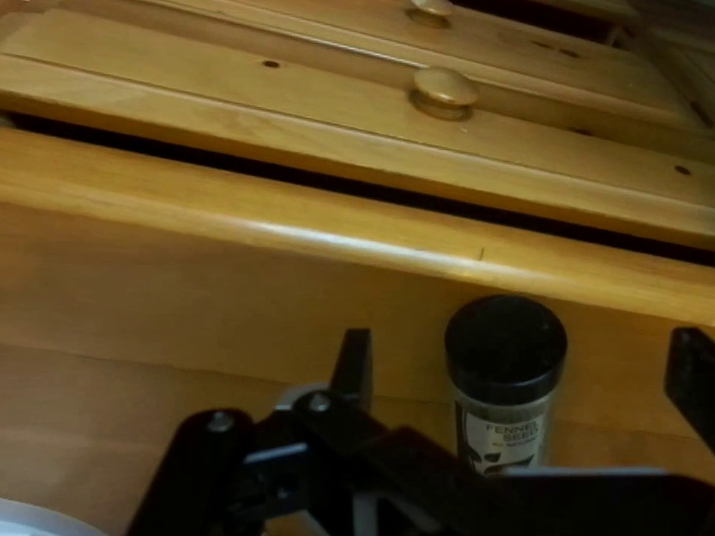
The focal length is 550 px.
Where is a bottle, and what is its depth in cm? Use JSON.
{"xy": [503, 330], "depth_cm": 20.7}
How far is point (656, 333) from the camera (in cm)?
24.0
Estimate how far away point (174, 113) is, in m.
0.30
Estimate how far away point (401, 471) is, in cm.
8.7
